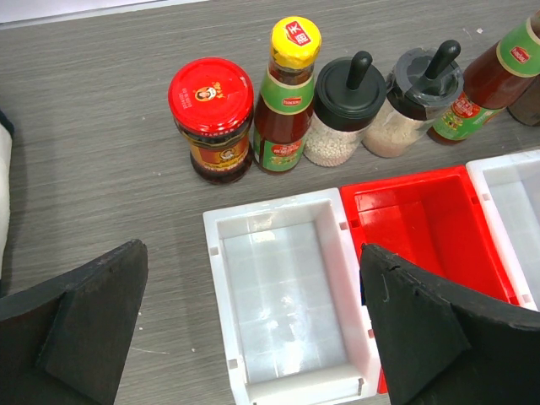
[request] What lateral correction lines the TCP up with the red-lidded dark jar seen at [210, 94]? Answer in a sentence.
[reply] It comes to 0.034 meters left.
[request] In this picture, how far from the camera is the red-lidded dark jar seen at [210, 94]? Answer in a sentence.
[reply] The camera is 0.277 meters from the red-lidded dark jar seen at [210, 94].
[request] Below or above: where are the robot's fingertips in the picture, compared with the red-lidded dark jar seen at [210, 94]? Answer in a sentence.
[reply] In the picture, the robot's fingertips are below the red-lidded dark jar seen at [210, 94].
